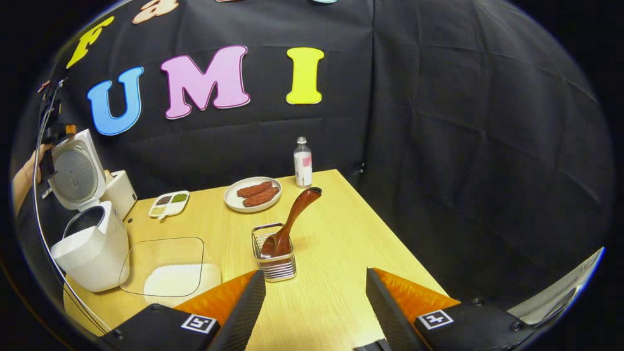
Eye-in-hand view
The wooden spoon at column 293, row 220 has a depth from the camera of 14.2 in.
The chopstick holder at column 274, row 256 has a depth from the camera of 13.7 in.
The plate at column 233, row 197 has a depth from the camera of 26.3 in.
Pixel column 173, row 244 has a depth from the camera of 13.8 in.
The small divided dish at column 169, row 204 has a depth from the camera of 24.4 in.
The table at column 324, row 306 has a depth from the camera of 11.8 in.
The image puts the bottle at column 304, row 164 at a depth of 26.5 in.
